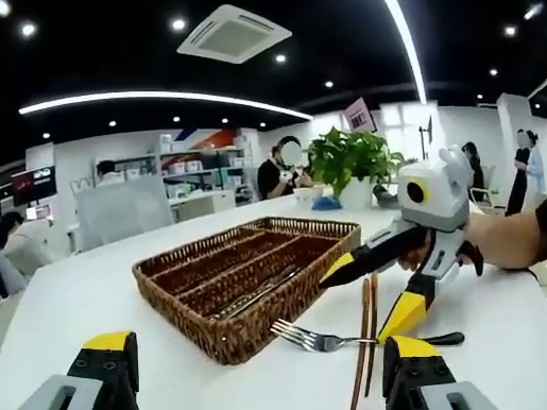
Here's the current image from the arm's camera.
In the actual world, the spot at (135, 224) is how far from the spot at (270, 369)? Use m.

roughly 0.94 m

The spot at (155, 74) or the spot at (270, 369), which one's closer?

the spot at (270, 369)

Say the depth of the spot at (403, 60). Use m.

roughly 2.58 m

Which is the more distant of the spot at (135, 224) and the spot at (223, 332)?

the spot at (135, 224)

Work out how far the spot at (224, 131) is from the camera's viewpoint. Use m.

roughly 5.24 m

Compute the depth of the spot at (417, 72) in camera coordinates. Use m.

roughly 2.65 m

